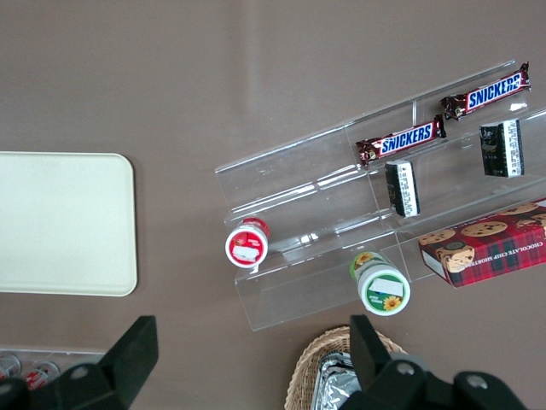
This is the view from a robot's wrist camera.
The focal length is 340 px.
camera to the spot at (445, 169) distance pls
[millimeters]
around 544 millimeters
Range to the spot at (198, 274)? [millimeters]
around 594 millimeters
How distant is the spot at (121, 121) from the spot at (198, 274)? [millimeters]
around 290 millimeters
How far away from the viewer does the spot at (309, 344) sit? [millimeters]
around 587 millimeters
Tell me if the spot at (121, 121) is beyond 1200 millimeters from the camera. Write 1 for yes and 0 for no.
0
